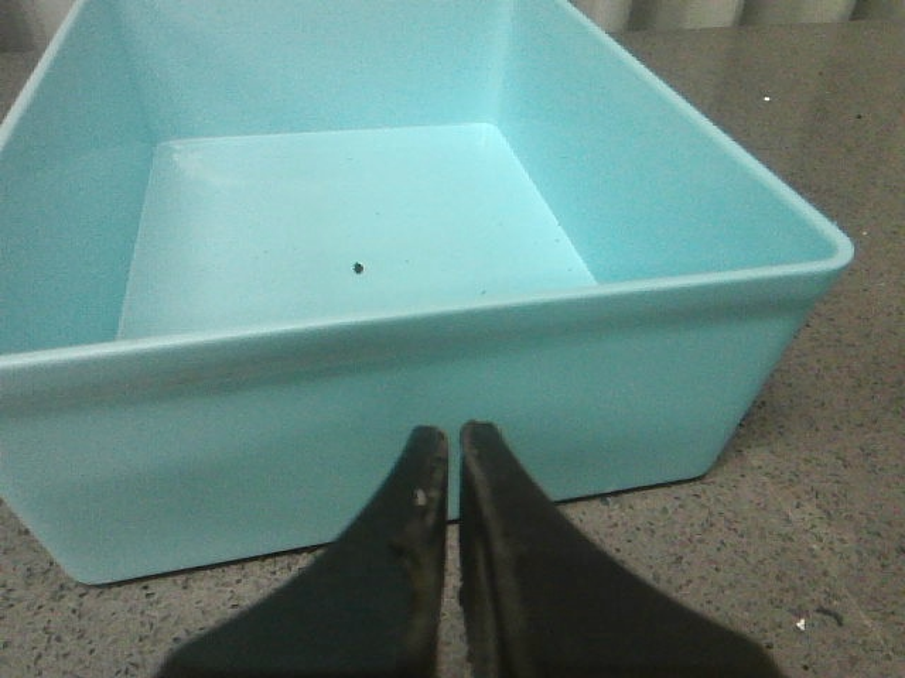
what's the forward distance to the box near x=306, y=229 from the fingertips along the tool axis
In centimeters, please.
25.3
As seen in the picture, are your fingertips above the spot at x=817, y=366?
no
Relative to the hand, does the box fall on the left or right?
left
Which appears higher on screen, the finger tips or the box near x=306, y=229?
the box near x=306, y=229
